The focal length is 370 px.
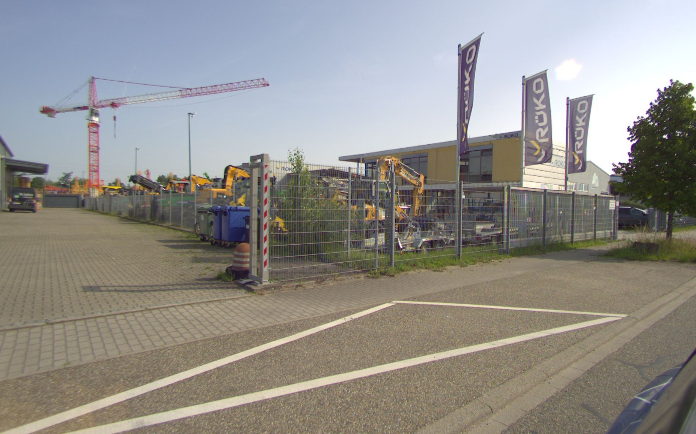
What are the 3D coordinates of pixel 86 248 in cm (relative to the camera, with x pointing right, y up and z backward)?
(-775, -91, -1104)

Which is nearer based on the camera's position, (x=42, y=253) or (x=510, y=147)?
(x=42, y=253)

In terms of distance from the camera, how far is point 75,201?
7145cm

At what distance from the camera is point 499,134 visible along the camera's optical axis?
3351 cm

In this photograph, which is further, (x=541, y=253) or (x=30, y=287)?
(x=541, y=253)

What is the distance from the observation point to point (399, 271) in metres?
7.94

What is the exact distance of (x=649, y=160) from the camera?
12519 mm

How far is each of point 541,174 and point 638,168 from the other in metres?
21.9

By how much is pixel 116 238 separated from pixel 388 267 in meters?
12.2

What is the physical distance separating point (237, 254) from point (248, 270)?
0.42 meters

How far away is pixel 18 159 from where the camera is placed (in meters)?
46.0

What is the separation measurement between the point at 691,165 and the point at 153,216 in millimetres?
28435

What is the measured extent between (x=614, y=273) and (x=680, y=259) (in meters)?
4.42

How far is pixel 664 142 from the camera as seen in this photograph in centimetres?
1241

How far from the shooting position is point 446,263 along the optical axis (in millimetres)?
9059

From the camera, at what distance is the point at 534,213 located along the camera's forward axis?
1287 cm

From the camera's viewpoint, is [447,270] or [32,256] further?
[32,256]

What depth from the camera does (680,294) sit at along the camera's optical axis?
7.02 metres

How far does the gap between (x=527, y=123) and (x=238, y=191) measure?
11.0m

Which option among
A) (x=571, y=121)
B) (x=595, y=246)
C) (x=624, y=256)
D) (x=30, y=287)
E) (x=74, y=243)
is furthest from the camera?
(x=571, y=121)

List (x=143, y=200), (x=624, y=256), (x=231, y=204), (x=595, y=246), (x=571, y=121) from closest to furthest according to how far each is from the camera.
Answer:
1. (x=624, y=256)
2. (x=595, y=246)
3. (x=571, y=121)
4. (x=231, y=204)
5. (x=143, y=200)

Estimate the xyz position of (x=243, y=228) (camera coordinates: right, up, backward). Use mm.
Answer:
(-3447, -376, -12259)

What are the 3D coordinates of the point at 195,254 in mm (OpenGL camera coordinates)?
(-4208, -991, -10271)
